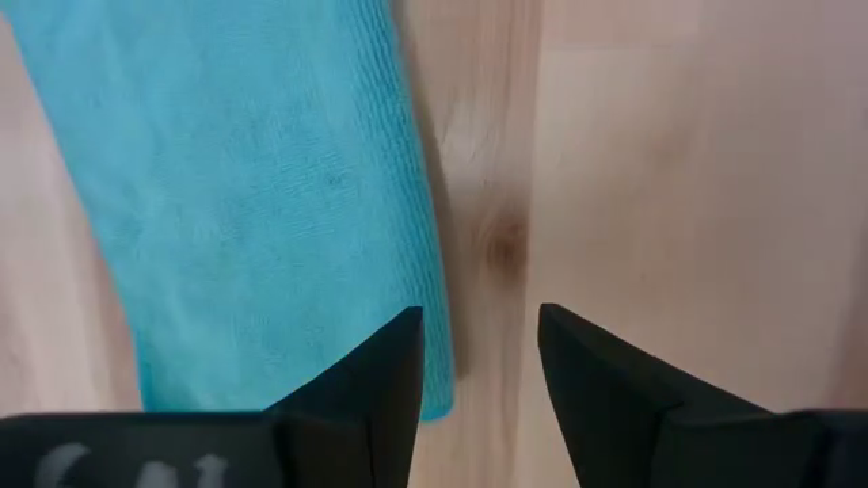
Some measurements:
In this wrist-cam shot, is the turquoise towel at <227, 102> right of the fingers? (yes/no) no
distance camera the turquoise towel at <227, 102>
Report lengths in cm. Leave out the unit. 16
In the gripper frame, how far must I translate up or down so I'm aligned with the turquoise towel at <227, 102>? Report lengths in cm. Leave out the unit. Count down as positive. -5
